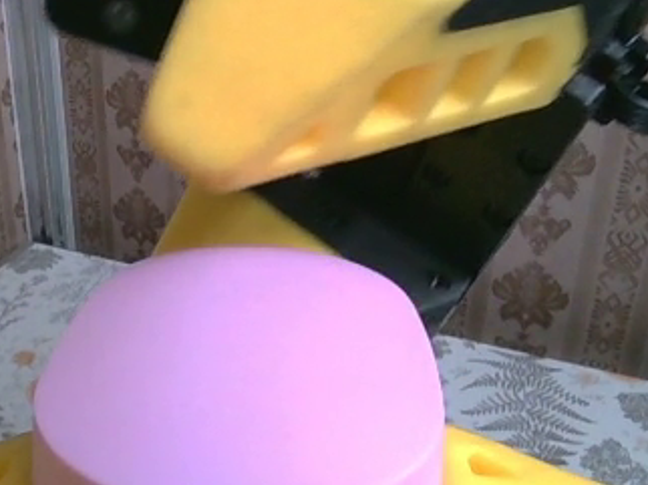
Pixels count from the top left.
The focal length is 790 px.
The point at (x=260, y=204) has a depth from the camera of 173 millimetres.
Looking through the camera, the point at (x=69, y=296) is about 763 millimetres away.
The point at (x=520, y=206) appears at a camera distance of 165 millimetres.
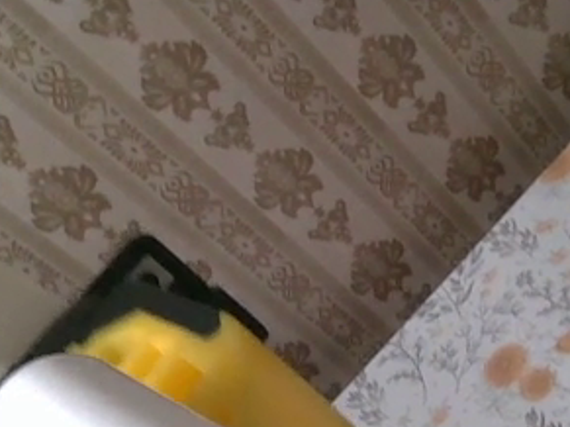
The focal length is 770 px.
The point at (x=134, y=14) has a depth from the camera of 659 millimetres.
Looking through the camera, the point at (x=190, y=328) is about 140 millimetres away.
The point at (x=380, y=302) appears at a camera distance of 789 millimetres.
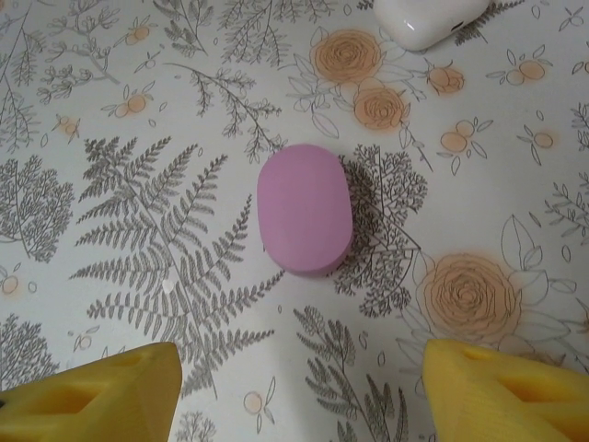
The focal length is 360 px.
The point at (x=75, y=134) has a depth from the camera of 216 millimetres.
Looking through the camera, the point at (x=151, y=102) is about 217 millimetres away.
The point at (x=524, y=305) appears at a camera distance of 152 millimetres.
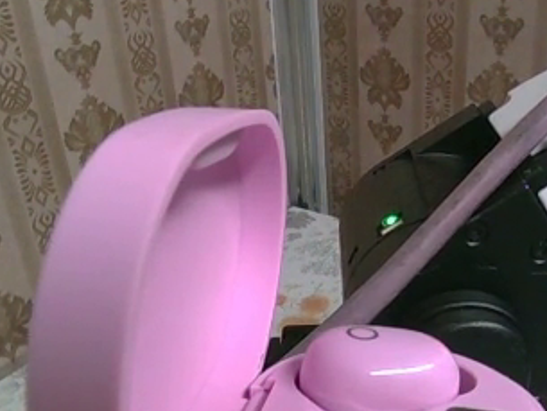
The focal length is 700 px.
The point at (x=255, y=135) has a depth from the camera of 90 millimetres.
Looking through the camera, the point at (x=81, y=131) is about 689 millimetres away.
The point at (x=303, y=146) appears at a camera distance of 915 millimetres.
